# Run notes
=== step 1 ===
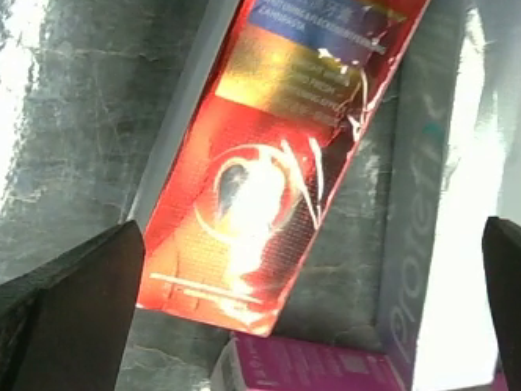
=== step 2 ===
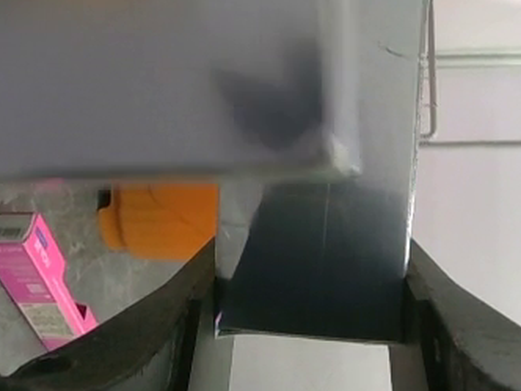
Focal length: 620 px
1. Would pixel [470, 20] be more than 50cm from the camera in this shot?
yes
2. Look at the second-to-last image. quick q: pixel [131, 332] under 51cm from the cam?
yes
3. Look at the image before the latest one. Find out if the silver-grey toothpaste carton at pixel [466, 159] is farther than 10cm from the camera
yes
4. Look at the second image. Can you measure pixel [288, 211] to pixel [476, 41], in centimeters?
It's about 99.5cm.
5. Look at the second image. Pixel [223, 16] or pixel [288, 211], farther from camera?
That's pixel [288, 211].
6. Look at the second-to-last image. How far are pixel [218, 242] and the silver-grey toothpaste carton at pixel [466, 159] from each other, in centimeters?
They're about 8.8cm apart.
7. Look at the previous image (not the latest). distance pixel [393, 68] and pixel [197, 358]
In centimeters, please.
~15.4cm
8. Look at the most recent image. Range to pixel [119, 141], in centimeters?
About 6.6cm from the camera.
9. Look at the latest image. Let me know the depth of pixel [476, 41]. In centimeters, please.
Depth: 99.9cm.
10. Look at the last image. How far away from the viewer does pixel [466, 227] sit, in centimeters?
Close to 106.6cm.
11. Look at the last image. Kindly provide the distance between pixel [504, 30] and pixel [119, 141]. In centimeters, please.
The distance is about 98.5cm.
